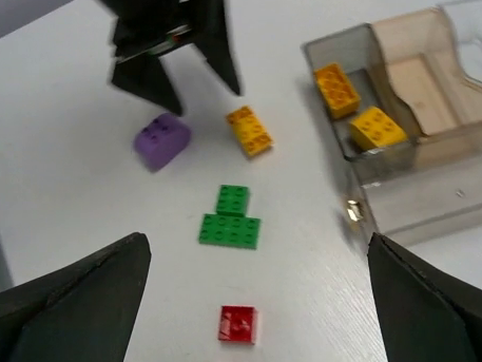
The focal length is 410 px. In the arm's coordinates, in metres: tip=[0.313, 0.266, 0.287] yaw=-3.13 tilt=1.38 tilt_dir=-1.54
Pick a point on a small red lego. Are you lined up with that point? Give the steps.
Small red lego: pixel (238, 319)
Where the gripper would land if lowered straight down: (300, 353)
Offset right in the image: about -0.056 m
Offset up in the image: about 0.029 m
Image right, in the arm's axes = (cos(yaw), sin(yaw)) = (cos(-3.13), sin(-3.13)) = (-1.000, -0.012)
Image up, in the arm's axes = (-sin(yaw), cos(yaw)) = (0.012, -1.000)
Move = offset right * image right + offset up * image up = -0.056 * (-1.000, -0.012) + 0.029 * (0.012, -1.000) = (0.056, -0.028) m
Target = tip + move = (0.313, 0.266) + (0.056, -0.028) = (0.369, 0.238) m
Length of the move = sqrt(0.056^2 + (-0.028)^2) = 0.063 m
Lined up (within 0.02 m)? 0.063 >= 0.02, so no
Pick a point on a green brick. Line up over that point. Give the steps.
Green brick: pixel (219, 230)
Where the gripper would land if lowered straight down: (300, 353)
Offset right in the image: about -0.082 m
Offset up in the image: about 0.123 m
Image right, in the arm's axes = (cos(yaw), sin(yaw)) = (cos(-3.13), sin(-3.13)) = (-1.000, -0.012)
Image up, in the arm's axes = (-sin(yaw), cos(yaw)) = (0.012, -1.000)
Move = offset right * image right + offset up * image up = -0.082 * (-1.000, -0.012) + 0.123 * (0.012, -1.000) = (0.083, -0.122) m
Target = tip + move = (0.313, 0.266) + (0.083, -0.122) = (0.396, 0.144) m
Length of the move = sqrt(0.083^2 + (-0.122)^2) = 0.148 m
Lined up already (within 0.02 m)? 0.148 >= 0.02, so no
